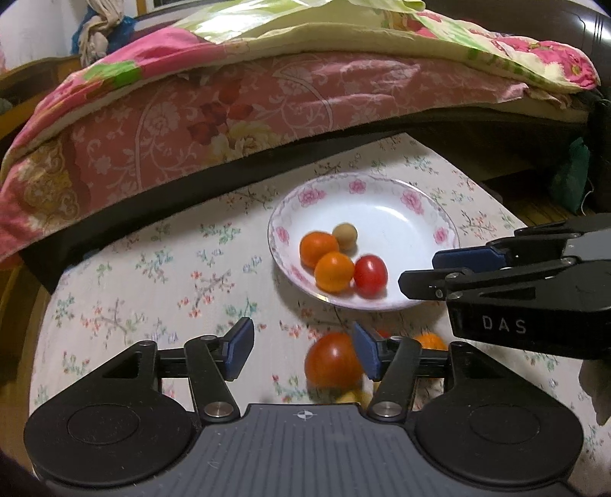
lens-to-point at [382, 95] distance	13.5 in.
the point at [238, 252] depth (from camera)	11.6 in.
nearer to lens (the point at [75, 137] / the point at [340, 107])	The point at [75, 137].
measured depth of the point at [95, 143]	9.9 in.
